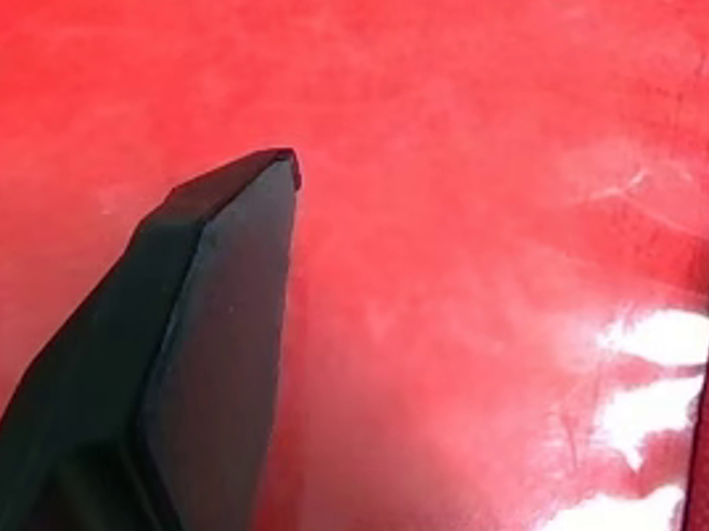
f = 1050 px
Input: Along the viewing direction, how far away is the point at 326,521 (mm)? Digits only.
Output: 94
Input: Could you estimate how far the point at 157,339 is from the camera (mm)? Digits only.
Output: 75
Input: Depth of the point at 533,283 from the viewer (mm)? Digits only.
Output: 96
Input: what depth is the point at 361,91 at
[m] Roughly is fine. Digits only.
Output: 0.10
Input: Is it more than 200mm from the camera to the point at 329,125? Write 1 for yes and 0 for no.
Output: 0
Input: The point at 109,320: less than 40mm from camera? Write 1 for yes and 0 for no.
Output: 0
